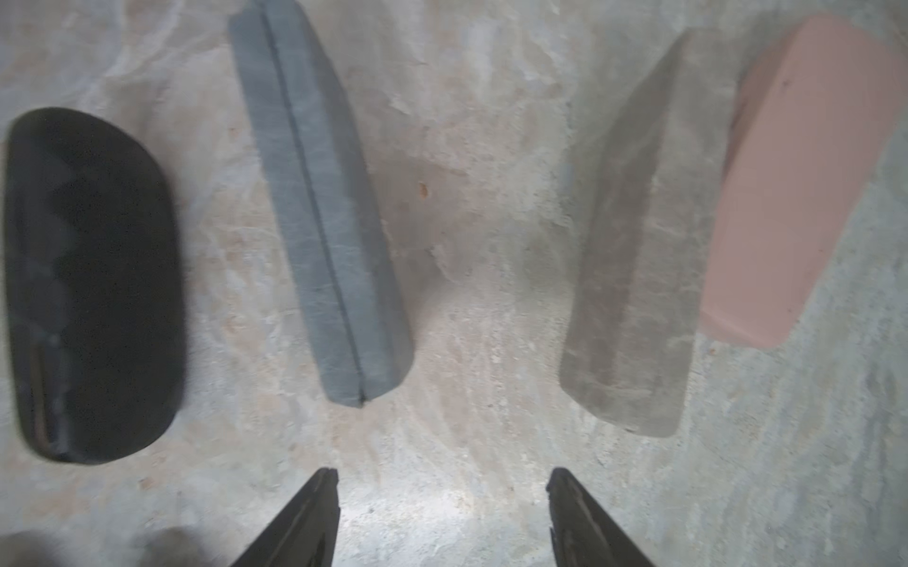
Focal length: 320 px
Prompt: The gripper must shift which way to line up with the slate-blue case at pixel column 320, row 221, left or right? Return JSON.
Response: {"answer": "left"}

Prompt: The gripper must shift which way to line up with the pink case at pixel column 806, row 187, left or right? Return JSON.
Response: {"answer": "right"}

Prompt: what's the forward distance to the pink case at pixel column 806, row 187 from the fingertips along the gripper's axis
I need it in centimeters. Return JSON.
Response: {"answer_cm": 11.5}

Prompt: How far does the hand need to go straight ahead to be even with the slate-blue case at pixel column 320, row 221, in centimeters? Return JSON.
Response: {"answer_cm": 6.8}

